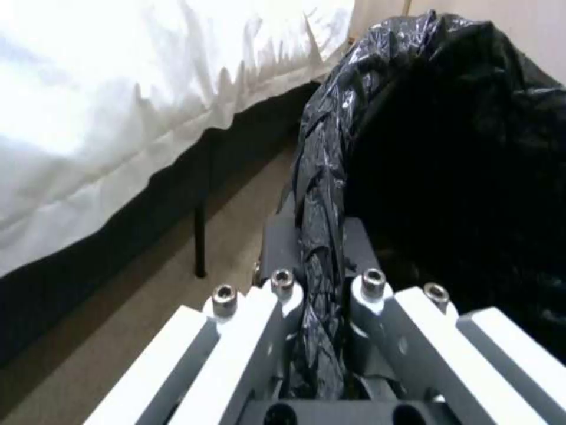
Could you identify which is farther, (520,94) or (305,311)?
(520,94)

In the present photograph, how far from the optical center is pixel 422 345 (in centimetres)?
7.1

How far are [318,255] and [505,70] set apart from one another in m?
0.143

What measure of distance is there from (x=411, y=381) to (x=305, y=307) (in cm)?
3.3

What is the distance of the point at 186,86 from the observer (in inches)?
15.22

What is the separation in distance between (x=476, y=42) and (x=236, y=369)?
6.51 inches

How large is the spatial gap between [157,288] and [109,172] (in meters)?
0.440

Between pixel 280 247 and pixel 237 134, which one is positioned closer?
pixel 280 247

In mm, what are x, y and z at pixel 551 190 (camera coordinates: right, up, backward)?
(169, 10, -178)

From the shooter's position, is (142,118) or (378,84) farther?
(142,118)

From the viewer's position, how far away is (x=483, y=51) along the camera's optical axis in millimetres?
151

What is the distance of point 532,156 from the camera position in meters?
0.175

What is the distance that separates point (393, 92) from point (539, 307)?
0.162 metres

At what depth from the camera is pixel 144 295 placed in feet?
2.191

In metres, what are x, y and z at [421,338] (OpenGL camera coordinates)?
(0.034, -0.024, -0.071)

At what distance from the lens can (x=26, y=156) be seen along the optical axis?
0.227 m

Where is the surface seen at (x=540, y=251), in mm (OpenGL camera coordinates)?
(175, -20, -192)

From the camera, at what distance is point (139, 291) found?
67.3 cm

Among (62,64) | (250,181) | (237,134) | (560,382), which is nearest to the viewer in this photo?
(560,382)

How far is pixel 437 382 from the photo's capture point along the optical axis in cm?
6.6

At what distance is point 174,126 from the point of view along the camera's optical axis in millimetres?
382

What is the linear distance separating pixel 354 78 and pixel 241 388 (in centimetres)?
10.1

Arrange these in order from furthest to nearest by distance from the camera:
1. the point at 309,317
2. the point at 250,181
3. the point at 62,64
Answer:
the point at 250,181, the point at 62,64, the point at 309,317
